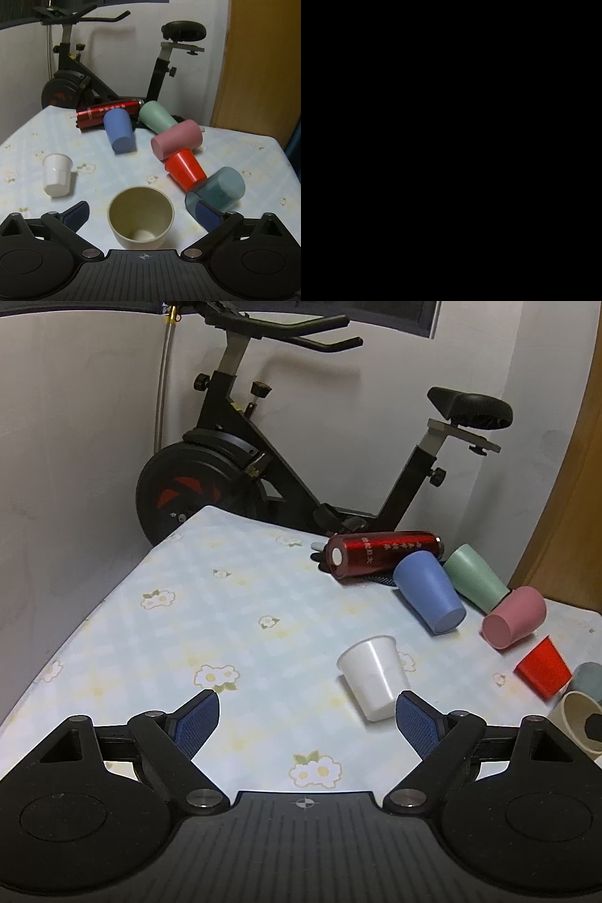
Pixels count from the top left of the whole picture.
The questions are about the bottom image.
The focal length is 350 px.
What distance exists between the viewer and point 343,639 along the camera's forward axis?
0.397 meters

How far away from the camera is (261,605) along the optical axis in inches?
16.73

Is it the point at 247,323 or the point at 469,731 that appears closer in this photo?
the point at 469,731

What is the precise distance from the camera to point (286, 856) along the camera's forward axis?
0.044 m

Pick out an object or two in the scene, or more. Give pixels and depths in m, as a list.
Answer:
- exercise bike (266, 449): 0.842 m
- white cup (374, 679): 0.301 m
- flowered tablecloth (201, 625): 0.386 m

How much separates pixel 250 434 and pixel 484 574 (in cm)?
67.1

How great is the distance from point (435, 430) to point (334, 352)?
44.2 cm

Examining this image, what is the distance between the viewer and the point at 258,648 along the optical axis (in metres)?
0.369

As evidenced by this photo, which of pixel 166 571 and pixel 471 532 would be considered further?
pixel 471 532

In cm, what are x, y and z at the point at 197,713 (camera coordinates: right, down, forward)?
(-3.6, 3.9, 11.4)

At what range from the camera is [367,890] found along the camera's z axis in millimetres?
36

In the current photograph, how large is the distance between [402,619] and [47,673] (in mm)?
434

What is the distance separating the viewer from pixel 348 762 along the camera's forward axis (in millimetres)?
279

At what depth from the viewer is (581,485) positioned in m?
0.421

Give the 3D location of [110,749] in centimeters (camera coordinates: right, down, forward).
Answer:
(-5.6, 4.2, 8.4)

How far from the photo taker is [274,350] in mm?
876

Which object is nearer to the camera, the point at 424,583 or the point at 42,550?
the point at 424,583

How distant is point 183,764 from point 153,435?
1.213m
